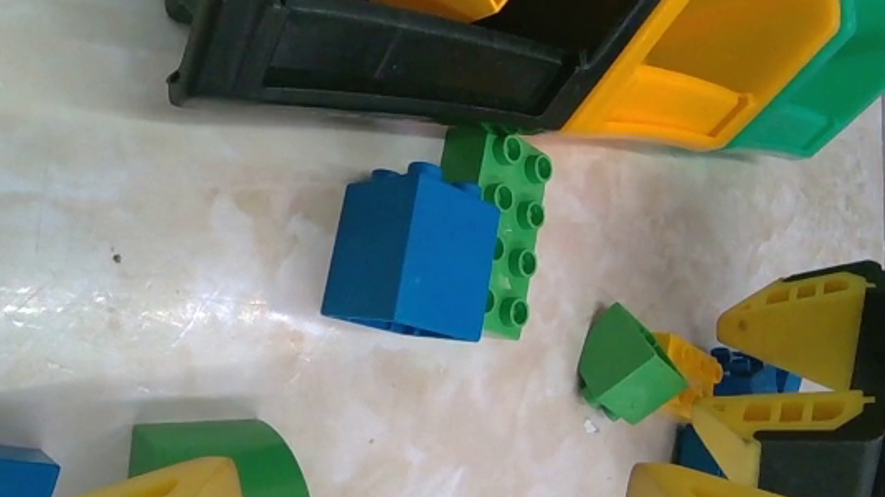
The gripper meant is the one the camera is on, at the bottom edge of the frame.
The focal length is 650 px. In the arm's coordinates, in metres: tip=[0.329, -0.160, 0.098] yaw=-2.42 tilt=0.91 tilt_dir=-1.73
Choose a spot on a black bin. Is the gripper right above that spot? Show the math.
Black bin: at (388, 53)
Where the gripper would land: (193, 422)
Error right in the image ≈ 0.023 m
Error up in the image ≈ 0.082 m
Image right, in the arm's axes = (cos(yaw), sin(yaw)) = (cos(-2.42), sin(-2.42)) = (-0.751, -0.661)
Image up, in the arm's axes = (-sin(yaw), cos(yaw)) = (0.661, -0.751)
Move = error right × image right + error up × image up = 0.023 × (-0.751, -0.661) + 0.082 × (0.661, -0.751) = (0.037, -0.077) m
Target = tip + move = (0.329, -0.160) + (0.037, -0.077) = (0.366, -0.237) m
Length of the move = √(0.037² + (-0.077)²) = 0.085 m
Lined up (within 0.02 m)? 0.085 ≥ 0.02, so no
